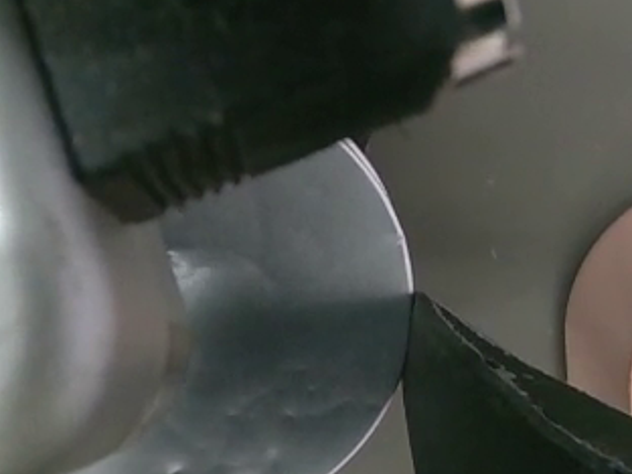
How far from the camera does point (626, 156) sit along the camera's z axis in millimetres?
212

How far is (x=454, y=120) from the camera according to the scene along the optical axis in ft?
0.666

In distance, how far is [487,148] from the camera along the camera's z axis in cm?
20.6

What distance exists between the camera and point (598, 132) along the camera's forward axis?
0.687ft

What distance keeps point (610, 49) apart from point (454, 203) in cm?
5.3

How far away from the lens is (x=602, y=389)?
0.632ft

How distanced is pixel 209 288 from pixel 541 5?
118 mm

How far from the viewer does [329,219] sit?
13.6 centimetres

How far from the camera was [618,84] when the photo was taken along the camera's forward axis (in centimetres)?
20.7

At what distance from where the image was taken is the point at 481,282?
214 mm

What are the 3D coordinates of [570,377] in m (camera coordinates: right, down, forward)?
(0.064, 0.035, 0.213)

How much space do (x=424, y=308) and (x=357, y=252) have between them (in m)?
0.016

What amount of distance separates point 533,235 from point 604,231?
0.018 meters

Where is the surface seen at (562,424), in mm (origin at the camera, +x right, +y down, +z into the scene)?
(28, 21, 96)

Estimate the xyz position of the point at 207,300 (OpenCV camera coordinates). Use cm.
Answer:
(-1.9, 1.1, 13.5)

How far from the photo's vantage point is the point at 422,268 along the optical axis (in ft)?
0.693
